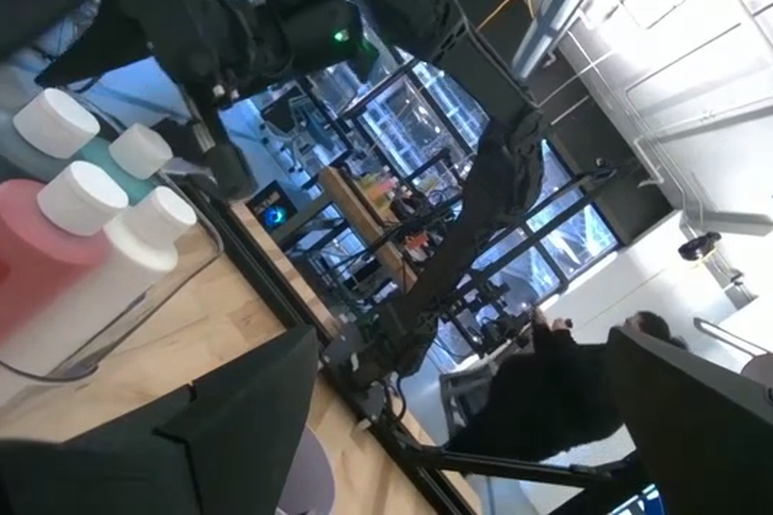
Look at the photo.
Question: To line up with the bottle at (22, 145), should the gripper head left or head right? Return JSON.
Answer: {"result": "left"}

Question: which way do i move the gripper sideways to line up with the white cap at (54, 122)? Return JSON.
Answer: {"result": "left"}

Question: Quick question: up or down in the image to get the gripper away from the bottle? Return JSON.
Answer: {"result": "down"}

